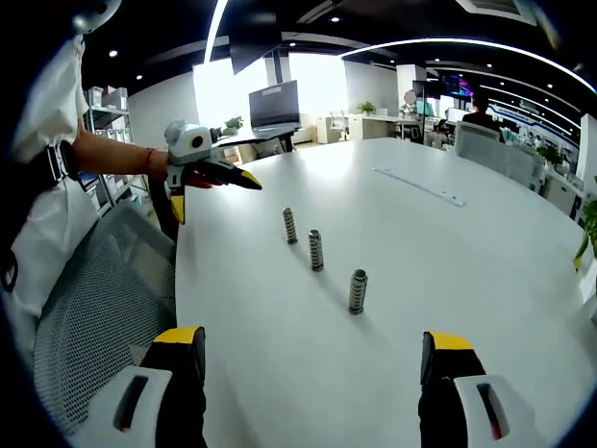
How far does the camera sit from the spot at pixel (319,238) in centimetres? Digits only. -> 24.0
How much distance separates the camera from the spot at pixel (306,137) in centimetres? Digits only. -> 462.0
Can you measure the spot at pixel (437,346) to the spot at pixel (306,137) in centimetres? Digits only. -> 503.2
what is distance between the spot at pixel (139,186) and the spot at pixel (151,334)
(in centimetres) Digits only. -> 368.7
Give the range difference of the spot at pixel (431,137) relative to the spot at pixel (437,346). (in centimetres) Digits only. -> 315.0
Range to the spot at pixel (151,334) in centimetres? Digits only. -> 18.1
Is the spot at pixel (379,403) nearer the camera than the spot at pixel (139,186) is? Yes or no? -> Yes.
